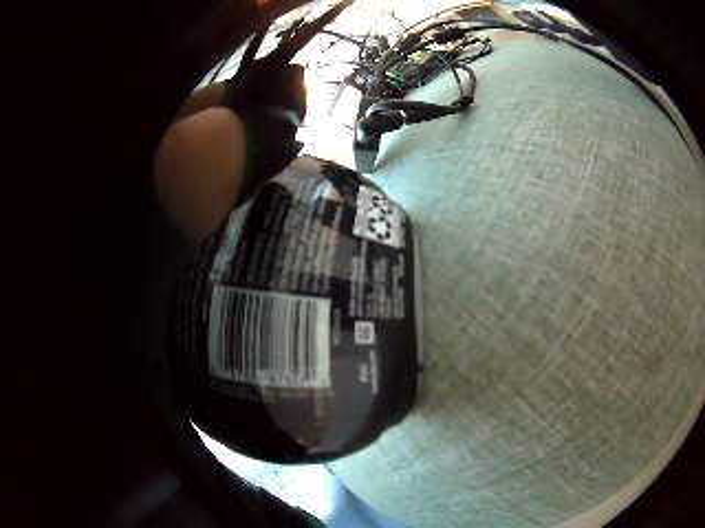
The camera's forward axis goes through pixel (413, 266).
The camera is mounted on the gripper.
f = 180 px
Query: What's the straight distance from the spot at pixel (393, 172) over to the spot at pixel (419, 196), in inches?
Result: I'd say 1.8 in.
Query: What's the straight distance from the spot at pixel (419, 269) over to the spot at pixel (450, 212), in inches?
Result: I'd say 1.2 in.
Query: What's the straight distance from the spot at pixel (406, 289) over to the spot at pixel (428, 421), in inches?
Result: I'd say 2.4 in.
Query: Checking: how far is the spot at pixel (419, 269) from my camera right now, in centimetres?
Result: Estimated at 8.6 cm.
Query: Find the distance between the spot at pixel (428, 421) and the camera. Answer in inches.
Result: Roughly 2.4 in.
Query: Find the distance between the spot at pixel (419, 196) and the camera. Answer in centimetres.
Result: Its depth is about 9.7 cm.
